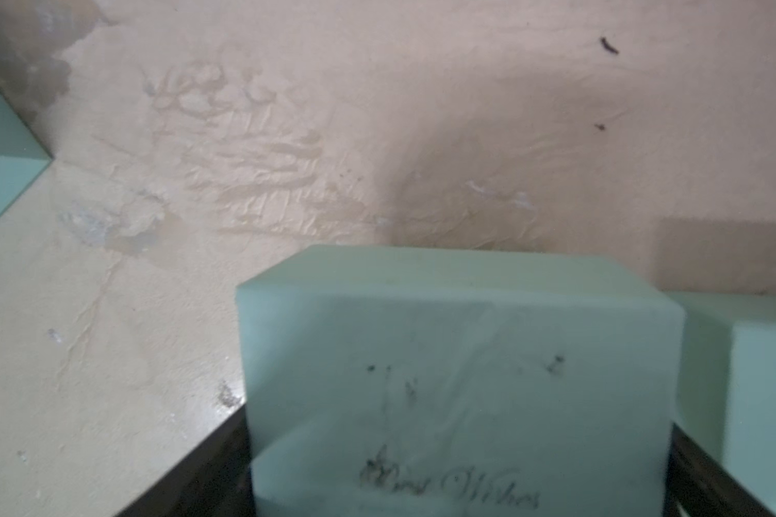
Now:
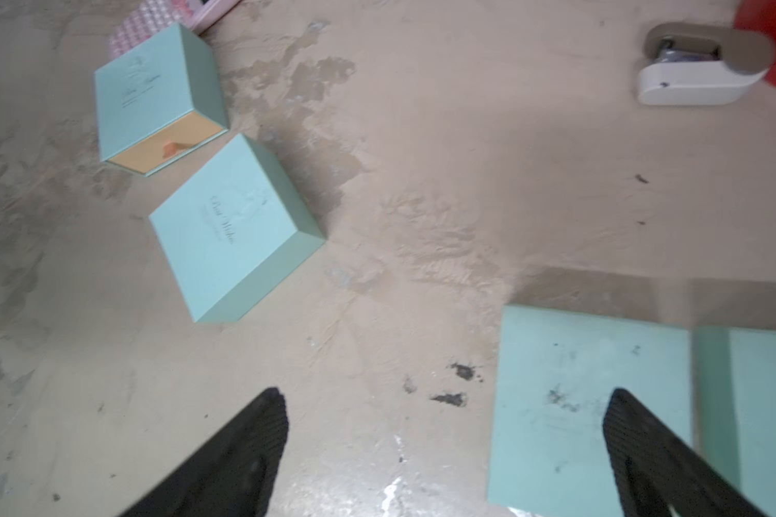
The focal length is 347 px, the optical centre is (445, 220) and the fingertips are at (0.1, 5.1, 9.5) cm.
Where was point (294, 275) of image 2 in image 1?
[5, 225]
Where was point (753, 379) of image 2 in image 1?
[755, 401]
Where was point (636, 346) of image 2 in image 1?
[556, 357]
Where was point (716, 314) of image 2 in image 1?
[692, 274]
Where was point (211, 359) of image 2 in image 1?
out of view
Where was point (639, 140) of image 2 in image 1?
out of view
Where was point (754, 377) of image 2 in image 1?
[756, 395]
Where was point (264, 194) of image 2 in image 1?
out of view
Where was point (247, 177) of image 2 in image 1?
out of view
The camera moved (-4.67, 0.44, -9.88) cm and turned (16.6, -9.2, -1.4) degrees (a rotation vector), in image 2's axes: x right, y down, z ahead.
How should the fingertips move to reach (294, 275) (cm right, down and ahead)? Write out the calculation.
Same point in image 1: (5, 225)
Lens distortion: small
Without the rotation = (5, 225) rotated by (-16.6, 9.2, 1.4) degrees = (113, 311)
Disparity in x = 113 - 294 = -181 px
Pixels from centre = 113 - 445 = -332 px
Depth = (focal length * move right - pixels from centre * move ahead) / disparity = (347 * (-4.67) - (-332) * (-9.88)) / (-181) = (-1620.49 - 3280.16) / (-181) = -4900.65 / (-181) = 27.1 cm
Right of the camera ≈ -11.7 cm
Down from the camera ≈ 4.0 cm
Offset = (right, down, depth) - fingertips = (-11.7, 4.0, 27.1) - (0.1, 5.1, 9.5) = (-11.8, -1.1, 17.6) cm
Would closing now pinch that exact spot? no
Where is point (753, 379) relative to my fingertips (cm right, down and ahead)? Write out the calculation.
Same point in image 1: (755, 401)
Lens distortion: small
Without the rotation = (755, 401) rotated by (-16.6, 9.2, 1.4) degrees = (981, 637)
Disparity in y = 637 - 379 = 258 px
Pixels from centre = 637 - 220 = 417 px
Depth = (focal length * move down - pixels from centre * move ahead) / disparity = (347 * 0.44 - 417 * (-9.88)) / 258 = (152.68 - (-4119.96)) / 258 = 4272.64 / 258 = 16.6 cm
Right of the camera ≈ 14.8 cm
Down from the camera ≈ 7.1 cm
Offset = (right, down, depth) - fingertips = (14.8, 7.1, 16.6) - (0.1, 5.1, 9.5) = (14.7, 2.0, 7.1) cm
Would closing now pinch that exact spot? no
